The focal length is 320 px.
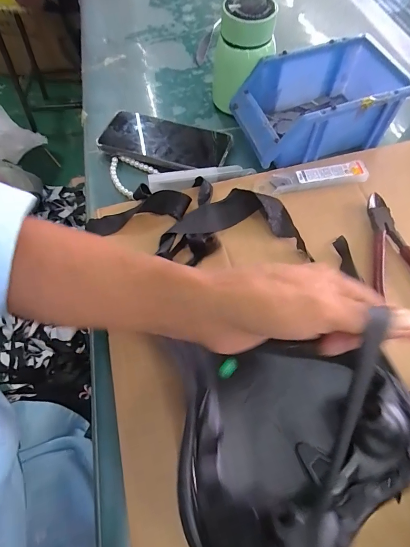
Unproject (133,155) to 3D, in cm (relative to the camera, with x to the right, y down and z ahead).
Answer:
(-9.0, -14.9, 39.5)

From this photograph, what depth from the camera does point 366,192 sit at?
35.4 centimetres

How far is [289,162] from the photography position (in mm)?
384

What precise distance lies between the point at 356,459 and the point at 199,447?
0.104 meters

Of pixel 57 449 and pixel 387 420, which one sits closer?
pixel 387 420

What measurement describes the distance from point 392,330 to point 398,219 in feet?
0.692

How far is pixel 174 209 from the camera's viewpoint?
1.125 feet

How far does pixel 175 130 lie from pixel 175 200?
0.133 m

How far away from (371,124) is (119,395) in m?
0.405

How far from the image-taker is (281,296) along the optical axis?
166mm

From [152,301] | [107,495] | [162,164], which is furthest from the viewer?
[162,164]

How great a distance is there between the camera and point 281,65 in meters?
0.386

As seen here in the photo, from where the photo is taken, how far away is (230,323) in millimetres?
181

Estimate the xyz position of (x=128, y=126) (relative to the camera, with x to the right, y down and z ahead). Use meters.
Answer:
(-0.102, -0.195, 0.415)

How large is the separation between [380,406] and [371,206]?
0.219m

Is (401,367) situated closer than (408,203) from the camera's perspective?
Yes

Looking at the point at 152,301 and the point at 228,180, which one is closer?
the point at 152,301

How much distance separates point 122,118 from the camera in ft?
1.383

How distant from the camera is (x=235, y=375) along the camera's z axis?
0.236 metres

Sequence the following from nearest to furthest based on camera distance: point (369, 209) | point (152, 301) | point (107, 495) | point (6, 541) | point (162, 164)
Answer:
point (152, 301)
point (6, 541)
point (107, 495)
point (369, 209)
point (162, 164)

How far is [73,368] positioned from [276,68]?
0.973m

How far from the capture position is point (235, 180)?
0.373 metres

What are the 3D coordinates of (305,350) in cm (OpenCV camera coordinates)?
(7.4, 5.7, 23.5)
